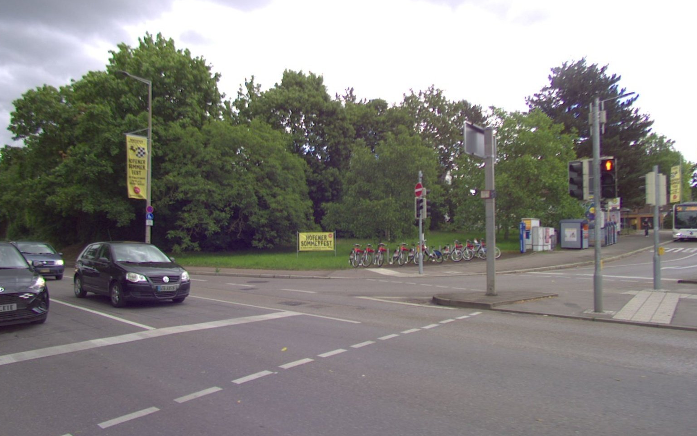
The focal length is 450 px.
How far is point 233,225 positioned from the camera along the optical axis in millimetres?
27772

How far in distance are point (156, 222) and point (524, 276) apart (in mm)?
23049

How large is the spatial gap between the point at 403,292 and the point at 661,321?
6108 millimetres

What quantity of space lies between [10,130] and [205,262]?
957 inches

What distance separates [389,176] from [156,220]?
621 inches

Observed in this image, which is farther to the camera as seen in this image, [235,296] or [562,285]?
[562,285]

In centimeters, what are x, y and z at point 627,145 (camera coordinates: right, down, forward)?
(2747, -690, 4732)

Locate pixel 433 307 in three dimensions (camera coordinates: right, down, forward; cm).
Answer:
(193, 200, 1053)

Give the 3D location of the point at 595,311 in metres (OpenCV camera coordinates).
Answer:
(5.02, 1.87, 9.62)

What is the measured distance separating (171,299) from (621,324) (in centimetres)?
928

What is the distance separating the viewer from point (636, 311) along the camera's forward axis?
9556mm

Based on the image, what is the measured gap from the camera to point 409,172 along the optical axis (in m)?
27.0

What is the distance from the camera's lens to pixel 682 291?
12.4 meters

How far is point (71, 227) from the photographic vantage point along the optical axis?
40.2 metres

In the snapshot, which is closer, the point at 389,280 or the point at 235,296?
the point at 235,296

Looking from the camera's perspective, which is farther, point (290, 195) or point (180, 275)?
point (290, 195)

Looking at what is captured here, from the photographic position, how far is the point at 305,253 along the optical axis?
30.1 metres

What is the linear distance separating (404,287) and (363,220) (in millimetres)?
11719

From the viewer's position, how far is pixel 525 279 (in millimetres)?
16584

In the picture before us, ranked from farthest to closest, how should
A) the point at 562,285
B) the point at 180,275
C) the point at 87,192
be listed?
1. the point at 87,192
2. the point at 562,285
3. the point at 180,275

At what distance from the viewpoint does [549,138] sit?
116ft

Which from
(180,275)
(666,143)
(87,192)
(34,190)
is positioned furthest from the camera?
(666,143)

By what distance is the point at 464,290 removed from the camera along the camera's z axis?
13.7m
